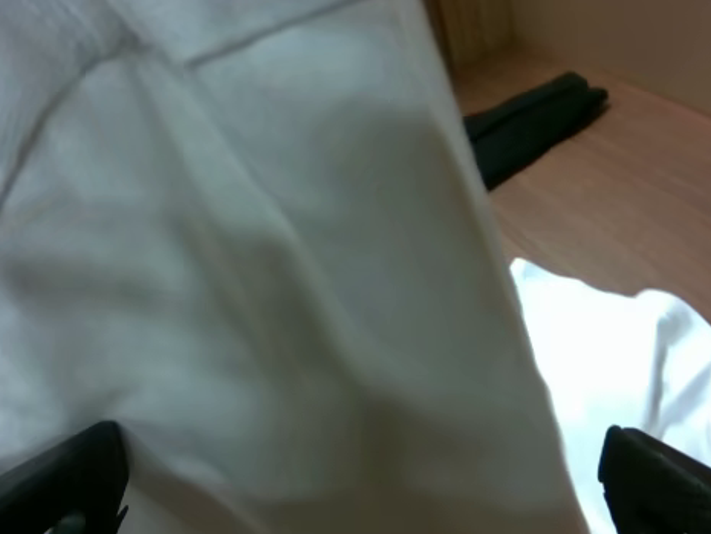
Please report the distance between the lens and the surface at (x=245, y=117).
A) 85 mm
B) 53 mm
A
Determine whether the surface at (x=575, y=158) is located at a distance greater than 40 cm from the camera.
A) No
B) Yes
B
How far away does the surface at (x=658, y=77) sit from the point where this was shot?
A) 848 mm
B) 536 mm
B
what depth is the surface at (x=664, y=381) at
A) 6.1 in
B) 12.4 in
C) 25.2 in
B
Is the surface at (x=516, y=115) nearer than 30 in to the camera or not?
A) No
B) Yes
B
